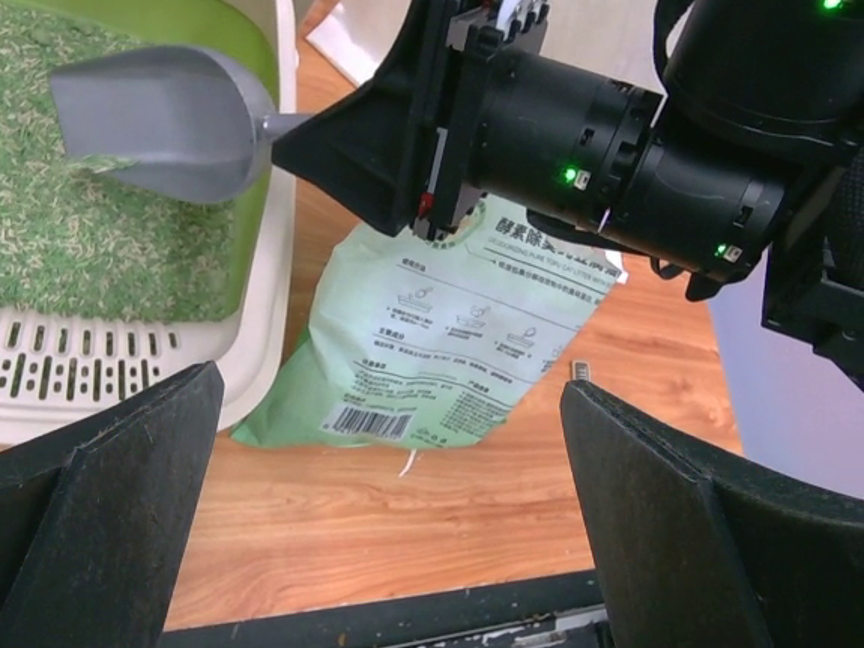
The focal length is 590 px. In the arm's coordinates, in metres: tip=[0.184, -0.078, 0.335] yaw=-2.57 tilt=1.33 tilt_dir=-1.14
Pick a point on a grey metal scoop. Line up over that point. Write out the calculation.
Grey metal scoop: pixel (181, 115)
Where the gripper would land: (153, 498)
Offset right in the image: about -0.050 m, ignoring height (the point only appears right of the landing spot because of the viewpoint)
Offset up in the image: about 0.179 m
Image right, in the arm's axes = (cos(yaw), sin(yaw)) = (cos(-2.57), sin(-2.57)) = (-0.841, -0.541)
Image up, in the arm's axes = (-sin(yaw), cos(yaw)) = (0.541, -0.841)
Move = offset right * image right + offset up * image up = -0.050 * (-0.841, -0.541) + 0.179 * (0.541, -0.841) = (0.139, -0.123) m
Target = tip + move = (0.184, -0.078) + (0.139, -0.123) = (0.323, -0.201) m
Distance to move = sqrt(0.139^2 + (-0.123)^2) = 0.186 m
Lined up before the move (within 0.02 m)? 0.186 >= 0.02, so no
